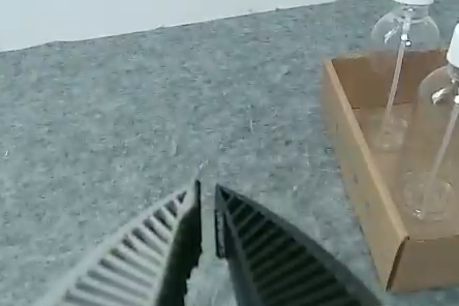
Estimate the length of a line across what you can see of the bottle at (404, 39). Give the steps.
Real span ≈ 4.4 cm
Edge pixels: (371, 39), (439, 39)
Apparent span = 439 - 371 = 68 px
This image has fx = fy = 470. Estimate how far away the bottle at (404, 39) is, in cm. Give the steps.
Depth = focal length * real span / apparent span = 470 * 4.4 / 68 = 30.4 cm
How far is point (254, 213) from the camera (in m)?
0.119
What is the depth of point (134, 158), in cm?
35.8
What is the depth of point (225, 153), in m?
0.360
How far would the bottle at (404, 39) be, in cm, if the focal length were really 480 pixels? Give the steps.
Depth = focal length * real span / apparent span = 480 * 4.4 / 68 = 31.1 cm
